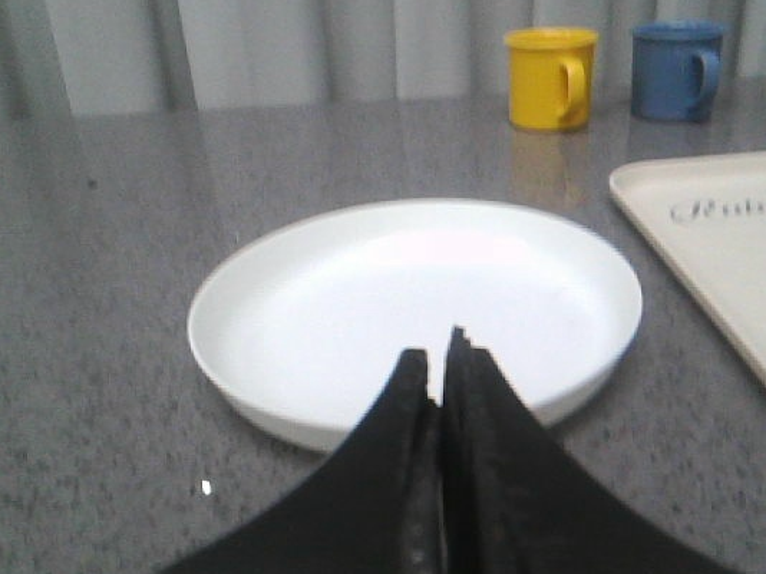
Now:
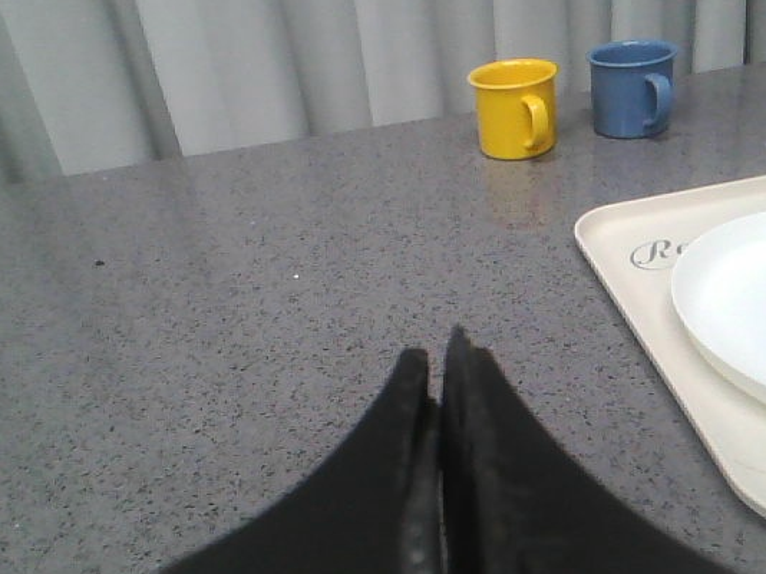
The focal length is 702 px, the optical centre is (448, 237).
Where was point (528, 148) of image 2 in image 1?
[560, 118]
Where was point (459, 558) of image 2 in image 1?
on the gripper
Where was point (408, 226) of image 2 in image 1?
[426, 177]
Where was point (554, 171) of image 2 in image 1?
[586, 142]
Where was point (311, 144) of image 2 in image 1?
[332, 109]
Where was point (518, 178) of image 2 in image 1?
[547, 146]
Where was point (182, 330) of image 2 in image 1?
[170, 247]
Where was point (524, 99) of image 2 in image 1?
[562, 61]
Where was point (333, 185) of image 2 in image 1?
[350, 142]
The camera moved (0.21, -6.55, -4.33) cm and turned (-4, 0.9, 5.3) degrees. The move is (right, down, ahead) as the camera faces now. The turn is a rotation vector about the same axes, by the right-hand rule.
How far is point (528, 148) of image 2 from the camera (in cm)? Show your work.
In image 1: (560, 118)
Lens distortion: small
With the camera's turn undone = (560, 118) rotated by (4, -0.9, -5.3) degrees = (536, 58)
Parallax in y = 58 - 148 = -90 px
Pixels from centre = 58 - 237 = -179 px
Depth = (focal length × move down - pixels from centre × move ahead) / parallax = (702 × (-6.55) - (-179) × (-4.33)) / (-90) = (-4598.1 - 775.07) / (-90) = -5373.17 / (-90) = 59.7 cm
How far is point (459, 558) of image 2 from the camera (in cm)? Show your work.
In image 1: it moves with the camera, so can't triangulate
Depth by eye ≈ 8.9 cm
